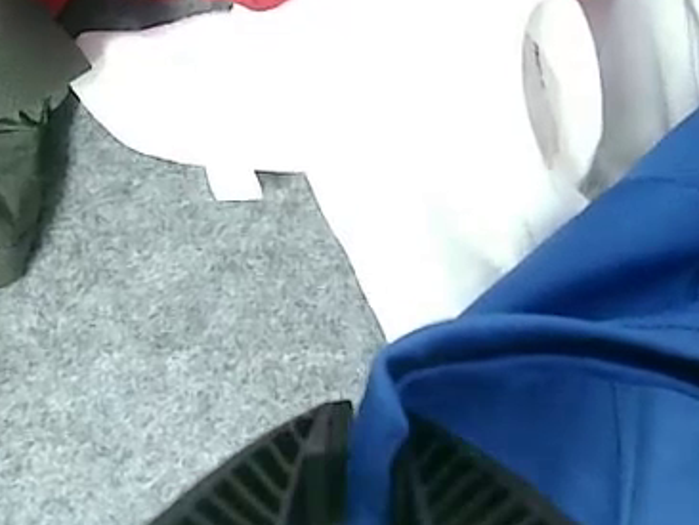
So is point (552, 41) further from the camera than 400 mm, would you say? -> No.
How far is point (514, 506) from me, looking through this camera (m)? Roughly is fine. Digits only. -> 0.10
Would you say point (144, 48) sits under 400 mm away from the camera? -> Yes.
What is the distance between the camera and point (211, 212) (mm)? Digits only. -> 259
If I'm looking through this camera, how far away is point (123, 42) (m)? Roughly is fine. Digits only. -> 0.23
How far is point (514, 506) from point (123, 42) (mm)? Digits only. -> 175
